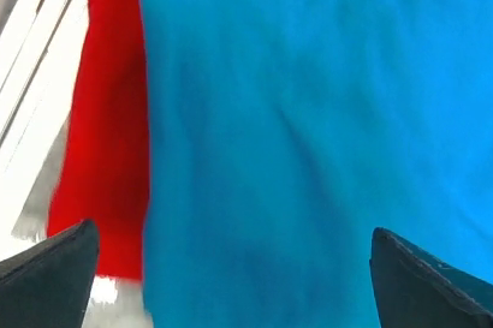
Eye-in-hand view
Aligning the TCP with the fabric at (358,75) requires a shift to the right.
The fingertips would come level with the fabric at (358,75) after a forward move of 0.100 meters.
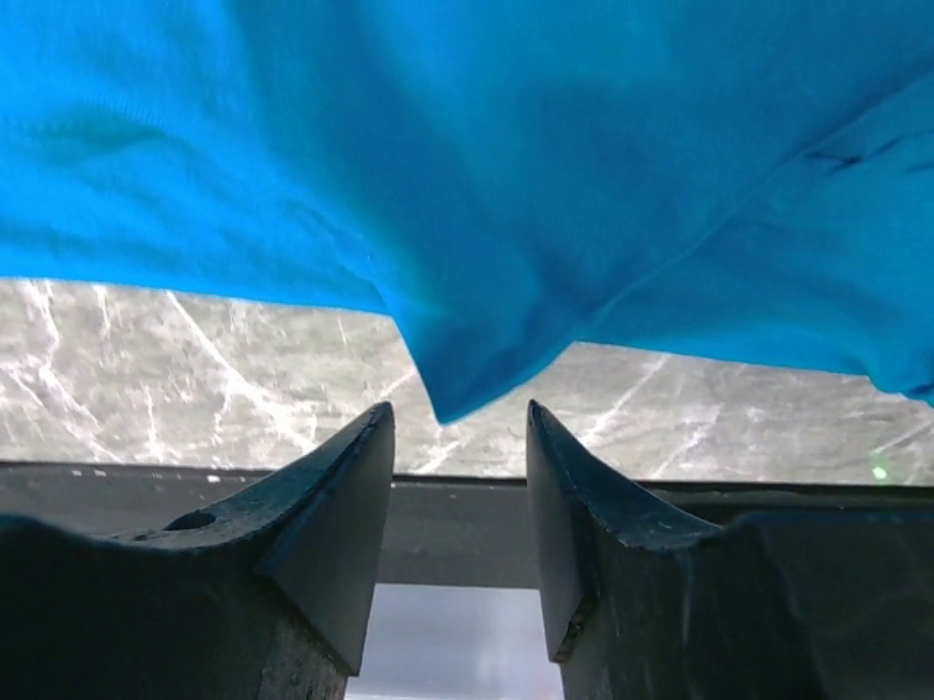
Aligning the TCP with the fabric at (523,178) requires a shift to the right.
The fingertips would come level with the fabric after a forward move of 0.017 meters.
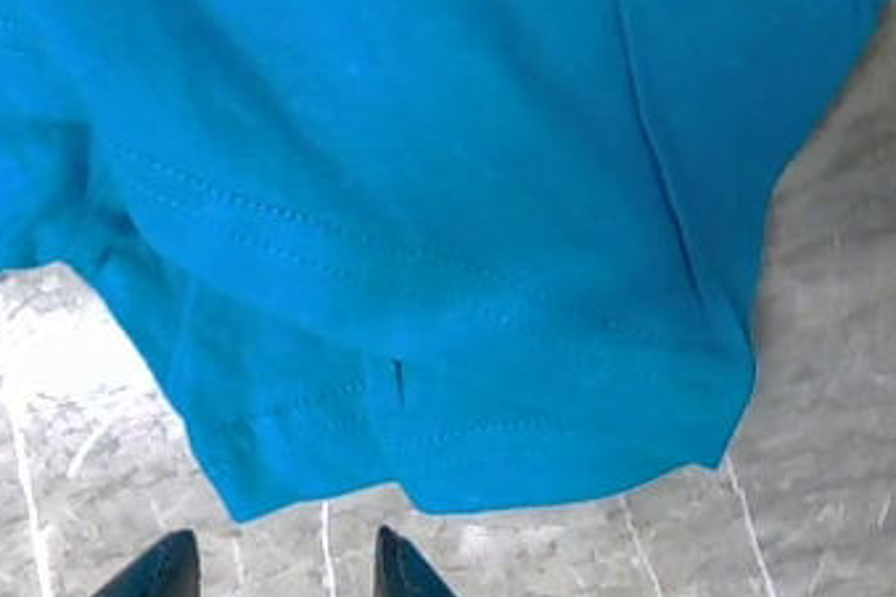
Aligning the TCP with the cloth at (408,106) requires a shift to the right.
The fingertips would come level with the cloth after a forward move of 0.087 meters.
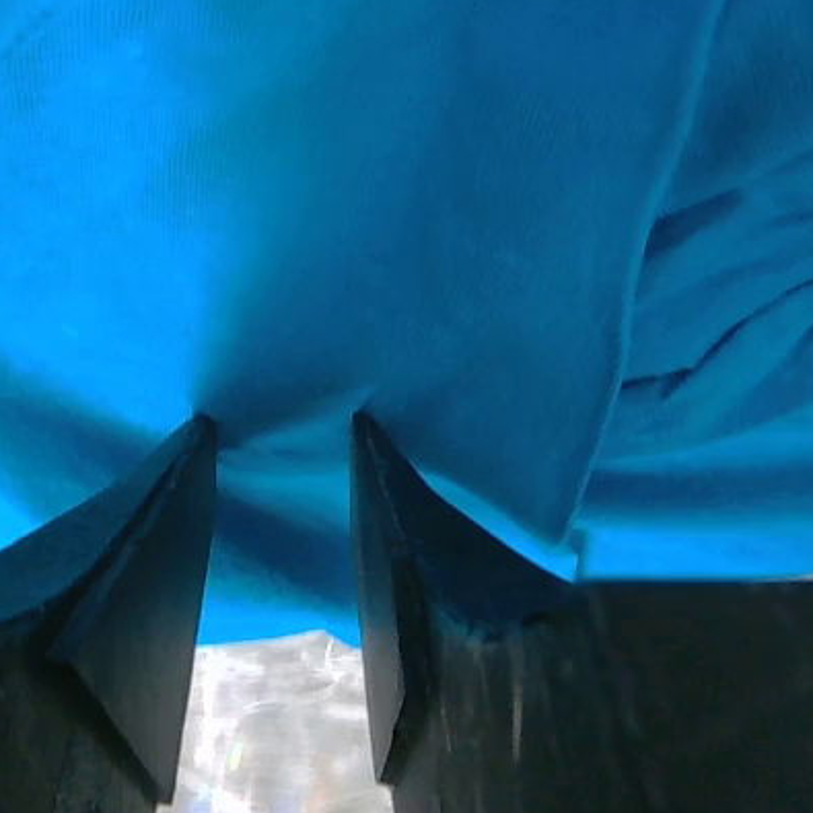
Aligning the TCP with the fabric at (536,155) requires a shift to the right.
The fingertips would come level with the fabric after a forward move of 0.006 meters.
